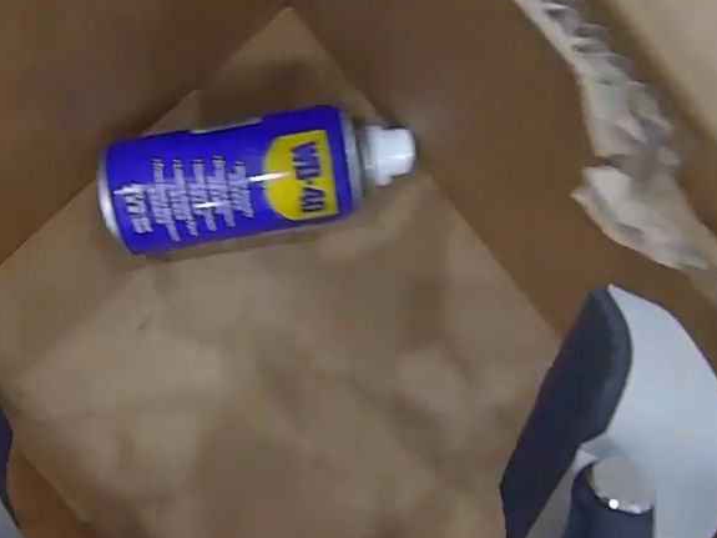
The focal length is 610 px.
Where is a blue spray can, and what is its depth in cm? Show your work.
Location: (284, 171)
Endpoints: (99, 204), (414, 148)
Size in the image = √((414 − 99)² + (204 − 148)²) = 320 px
Actual size ≈ 11.7 cm
Distance from the camera = focal length × actual size / size in the image = 610 × 11.7 / 320 = 22.3 cm
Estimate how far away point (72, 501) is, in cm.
27.6
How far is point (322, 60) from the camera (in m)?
0.255
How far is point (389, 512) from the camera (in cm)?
26.5
